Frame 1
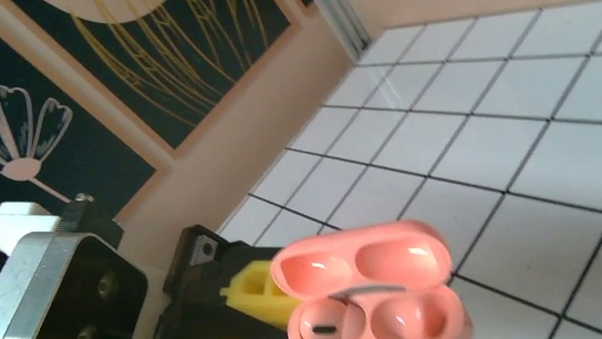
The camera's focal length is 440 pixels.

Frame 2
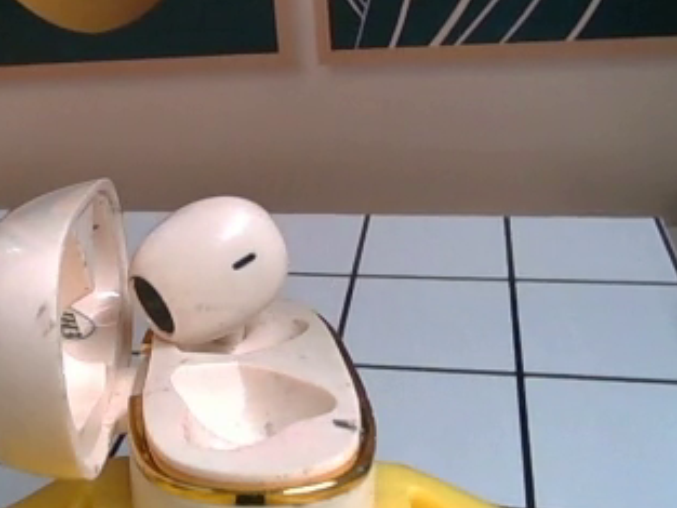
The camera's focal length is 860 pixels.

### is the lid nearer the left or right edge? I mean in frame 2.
Left

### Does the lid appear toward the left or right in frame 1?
Right

